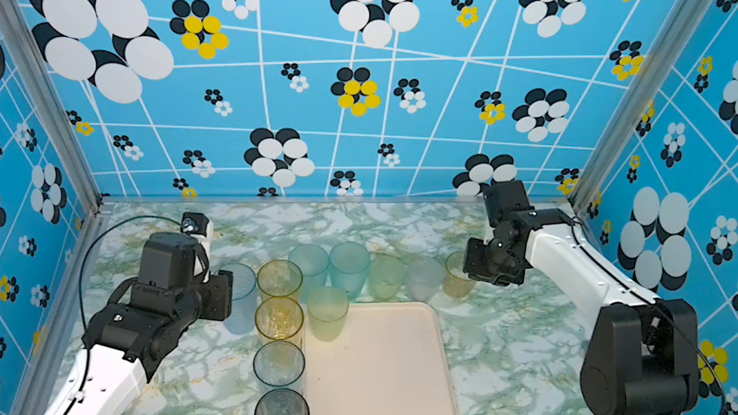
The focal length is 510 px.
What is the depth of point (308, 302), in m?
0.94
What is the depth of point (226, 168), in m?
1.21
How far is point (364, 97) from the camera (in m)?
1.06
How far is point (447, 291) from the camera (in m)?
1.04
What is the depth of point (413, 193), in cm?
125.9
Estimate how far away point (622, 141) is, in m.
1.09
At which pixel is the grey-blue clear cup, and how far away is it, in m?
(284, 363), 0.852 m
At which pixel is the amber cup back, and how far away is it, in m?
(288, 279), 0.974 m
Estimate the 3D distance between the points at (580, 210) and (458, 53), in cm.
55.2
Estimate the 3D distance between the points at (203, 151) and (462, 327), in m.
0.69
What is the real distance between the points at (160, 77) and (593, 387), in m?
0.91
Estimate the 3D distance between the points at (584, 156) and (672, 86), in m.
0.24
